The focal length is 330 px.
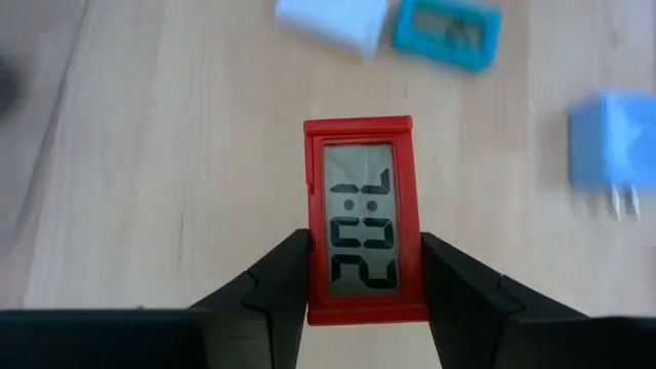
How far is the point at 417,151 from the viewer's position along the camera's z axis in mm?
204

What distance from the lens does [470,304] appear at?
6.9cm

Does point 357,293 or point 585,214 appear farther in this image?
point 585,214

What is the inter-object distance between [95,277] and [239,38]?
157 millimetres

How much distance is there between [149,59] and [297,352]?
18.7 centimetres

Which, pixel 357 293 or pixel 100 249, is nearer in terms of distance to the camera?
pixel 357 293

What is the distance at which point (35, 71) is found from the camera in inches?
7.27

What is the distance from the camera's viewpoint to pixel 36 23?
187mm

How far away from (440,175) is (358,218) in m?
0.12

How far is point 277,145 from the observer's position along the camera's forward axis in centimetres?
19.5

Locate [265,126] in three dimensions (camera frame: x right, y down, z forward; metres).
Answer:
(-0.038, -0.036, 0.196)

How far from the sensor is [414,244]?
0.10 meters

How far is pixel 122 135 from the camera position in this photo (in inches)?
7.33

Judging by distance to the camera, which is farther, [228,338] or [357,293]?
[357,293]

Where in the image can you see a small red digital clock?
(365, 214)

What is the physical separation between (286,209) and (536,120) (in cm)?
17.2

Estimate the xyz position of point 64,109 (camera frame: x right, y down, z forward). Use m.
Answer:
(-0.150, -0.044, 0.184)

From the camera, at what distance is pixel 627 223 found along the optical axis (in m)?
0.21
